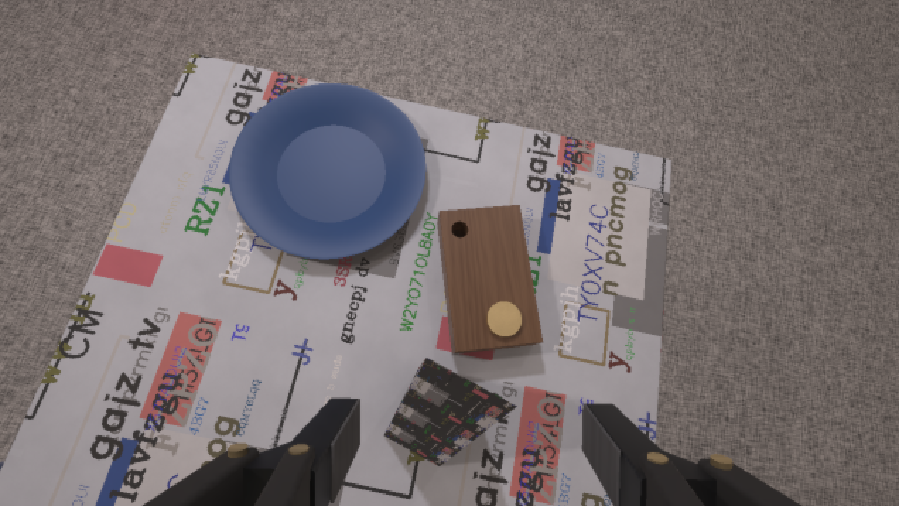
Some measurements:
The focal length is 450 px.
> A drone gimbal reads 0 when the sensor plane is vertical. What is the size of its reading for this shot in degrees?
Approximately 74 degrees
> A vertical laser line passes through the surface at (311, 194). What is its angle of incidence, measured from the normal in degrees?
Approximately 0 degrees
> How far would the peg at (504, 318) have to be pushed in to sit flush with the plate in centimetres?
Approximately 0.6 cm
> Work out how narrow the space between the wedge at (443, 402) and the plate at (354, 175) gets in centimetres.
Approximately 12.0 cm
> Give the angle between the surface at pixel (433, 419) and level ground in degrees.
Approximately 69 degrees
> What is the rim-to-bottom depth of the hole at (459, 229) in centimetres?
Approximately 2.8 cm
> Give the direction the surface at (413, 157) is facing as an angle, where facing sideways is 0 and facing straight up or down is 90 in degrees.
Approximately 69 degrees
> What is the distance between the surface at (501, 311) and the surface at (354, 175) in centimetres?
Approximately 21.0 cm
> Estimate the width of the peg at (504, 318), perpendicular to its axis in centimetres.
Approximately 3.1 cm
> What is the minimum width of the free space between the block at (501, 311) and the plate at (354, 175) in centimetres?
Approximately 2.5 cm
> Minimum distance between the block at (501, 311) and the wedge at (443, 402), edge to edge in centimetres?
Approximately 2.4 cm
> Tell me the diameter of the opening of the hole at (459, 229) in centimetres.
Approximately 1.7 cm
